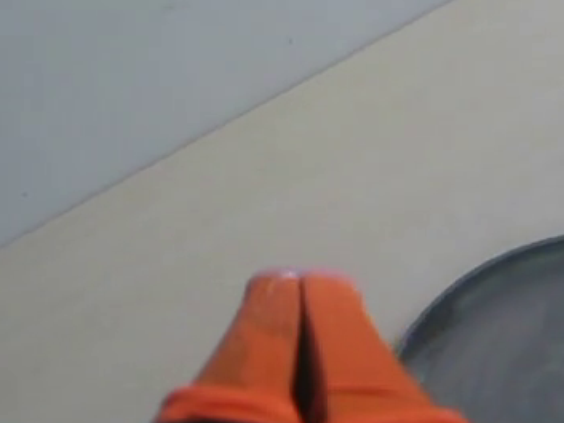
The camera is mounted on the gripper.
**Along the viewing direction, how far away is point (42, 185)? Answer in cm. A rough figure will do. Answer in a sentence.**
Relative to the camera, point (42, 185) sits at a depth of 65 centimetres.

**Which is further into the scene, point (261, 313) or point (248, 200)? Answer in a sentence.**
Of point (261, 313) and point (248, 200), the one with the larger depth is point (248, 200).

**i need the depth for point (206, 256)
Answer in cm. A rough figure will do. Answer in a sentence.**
Looking through the camera, point (206, 256) is about 58 centimetres away.

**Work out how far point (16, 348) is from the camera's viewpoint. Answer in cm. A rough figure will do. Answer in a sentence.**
The z-distance from the camera to point (16, 348) is 58 centimetres.

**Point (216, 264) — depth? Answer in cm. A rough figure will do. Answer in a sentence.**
In this image, the depth of point (216, 264) is roughly 57 centimetres.

